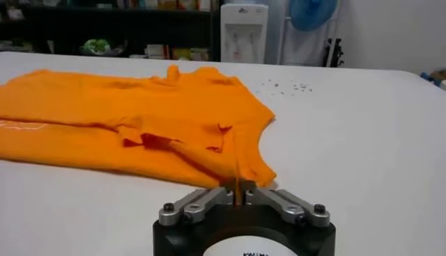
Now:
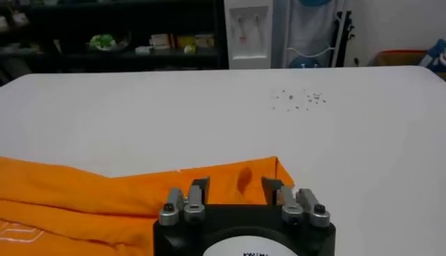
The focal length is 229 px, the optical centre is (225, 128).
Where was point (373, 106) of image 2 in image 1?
[360, 97]
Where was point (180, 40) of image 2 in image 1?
[175, 52]
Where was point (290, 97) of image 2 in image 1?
[277, 84]
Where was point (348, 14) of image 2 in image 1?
[337, 42]
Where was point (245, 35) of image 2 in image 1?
[239, 51]
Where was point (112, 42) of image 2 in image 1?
[107, 46]
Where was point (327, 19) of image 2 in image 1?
[318, 44]
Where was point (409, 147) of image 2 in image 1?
[398, 130]
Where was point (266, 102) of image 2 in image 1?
[251, 88]
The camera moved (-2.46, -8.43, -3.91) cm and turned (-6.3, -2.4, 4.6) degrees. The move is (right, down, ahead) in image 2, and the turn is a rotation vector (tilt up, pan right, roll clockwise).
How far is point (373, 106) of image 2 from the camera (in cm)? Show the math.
In image 1: (360, 97)
Lens distortion: small
With the camera's turn undone = (360, 97) rotated by (6.3, 2.4, -4.6) degrees = (373, 58)
Disparity in y = 58 - 106 = -48 px
Pixels from centre = 58 - 128 = -70 px
Depth = (focal length * move down - pixels from centre * move ahead) / disparity = (229 * (-8.43) - (-70) * (-3.91)) / (-48) = (-1930.47 - 273.7) / (-48) = -2204.17 / (-48) = 45.9 cm
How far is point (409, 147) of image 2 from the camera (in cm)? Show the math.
In image 1: (398, 130)
Lens distortion: small
With the camera's turn undone = (398, 130) rotated by (6.3, 2.4, -4.6) degrees = (414, 89)
Disparity in y = 89 - 147 = -58 px
Pixels from centre = 89 - 128 = -39 px
Depth = (focal length * move down - pixels from centre * move ahead) / disparity = (229 * (-8.43) - (-39) * (-3.91)) / (-58) = (-1930.47 - 152.49) / (-58) = -2082.96 / (-58) = 35.9 cm
